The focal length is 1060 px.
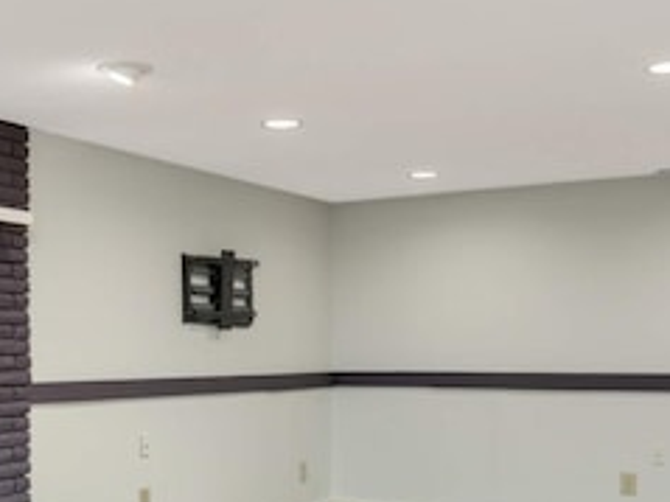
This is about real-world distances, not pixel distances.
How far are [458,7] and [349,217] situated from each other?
418 centimetres

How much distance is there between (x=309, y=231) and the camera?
716cm

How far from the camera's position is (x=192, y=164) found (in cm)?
577

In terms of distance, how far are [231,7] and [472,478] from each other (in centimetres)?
439

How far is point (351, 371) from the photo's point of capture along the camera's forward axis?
7.31 metres

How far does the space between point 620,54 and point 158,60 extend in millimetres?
1576

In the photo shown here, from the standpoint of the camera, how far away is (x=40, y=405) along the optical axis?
4.73 meters

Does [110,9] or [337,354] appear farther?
[337,354]

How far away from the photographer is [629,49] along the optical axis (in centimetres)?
376

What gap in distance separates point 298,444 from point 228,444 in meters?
0.86

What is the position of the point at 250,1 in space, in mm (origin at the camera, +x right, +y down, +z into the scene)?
(-252, -716, 3129)

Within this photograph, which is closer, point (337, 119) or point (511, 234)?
point (337, 119)

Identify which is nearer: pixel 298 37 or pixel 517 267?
pixel 298 37

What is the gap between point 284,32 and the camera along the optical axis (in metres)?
3.44

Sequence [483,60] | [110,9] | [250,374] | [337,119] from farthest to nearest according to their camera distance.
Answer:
[250,374] → [337,119] → [483,60] → [110,9]

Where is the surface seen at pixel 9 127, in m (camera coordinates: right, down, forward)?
(-1.46, -0.55, 4.65)

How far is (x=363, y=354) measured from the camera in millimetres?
7278

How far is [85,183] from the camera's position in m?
5.12

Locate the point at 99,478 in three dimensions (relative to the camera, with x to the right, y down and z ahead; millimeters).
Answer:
(-1166, 1124, 5058)

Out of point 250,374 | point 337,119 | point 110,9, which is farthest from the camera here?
point 250,374

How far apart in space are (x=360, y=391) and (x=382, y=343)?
37cm

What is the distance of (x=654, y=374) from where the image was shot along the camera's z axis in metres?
6.39

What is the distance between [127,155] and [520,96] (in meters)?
2.05
